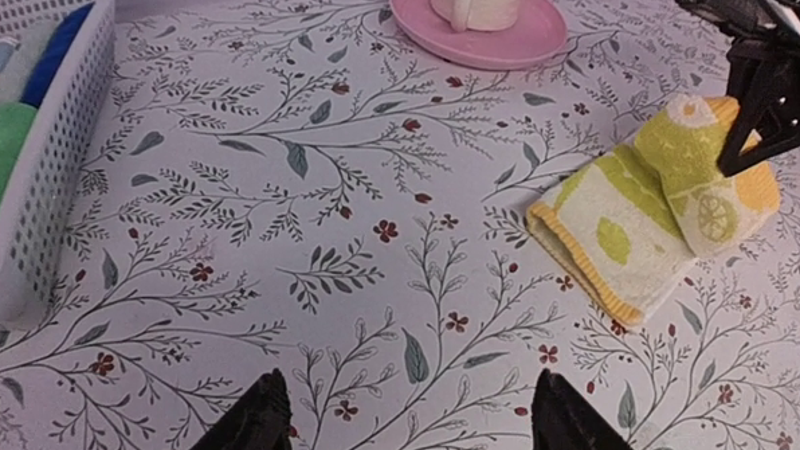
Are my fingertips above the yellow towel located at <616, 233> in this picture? no
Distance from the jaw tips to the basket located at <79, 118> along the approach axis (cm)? approx. 21.0 cm
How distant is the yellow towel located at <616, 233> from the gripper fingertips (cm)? approx. 27.8 cm
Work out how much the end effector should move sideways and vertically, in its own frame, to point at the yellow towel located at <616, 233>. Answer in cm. right by 15.6 cm / down by 9.9 cm
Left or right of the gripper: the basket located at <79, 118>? left
